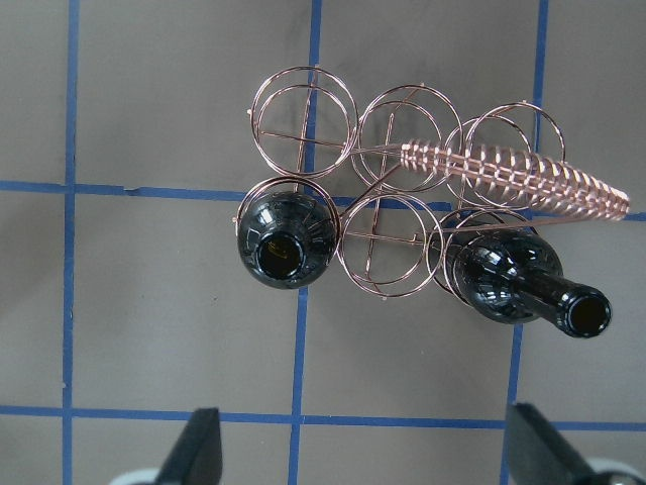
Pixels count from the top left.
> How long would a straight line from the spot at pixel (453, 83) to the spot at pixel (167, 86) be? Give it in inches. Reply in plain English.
The estimated distance from the spot at pixel (167, 86) to the spot at pixel (453, 83) is 11.6 inches.
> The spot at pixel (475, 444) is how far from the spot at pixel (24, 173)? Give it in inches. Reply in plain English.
The estimated distance from the spot at pixel (475, 444) to the spot at pixel (24, 173) is 22.0 inches.
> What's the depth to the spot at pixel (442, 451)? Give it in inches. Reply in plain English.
The range from the camera to the spot at pixel (442, 451) is 20.4 inches.
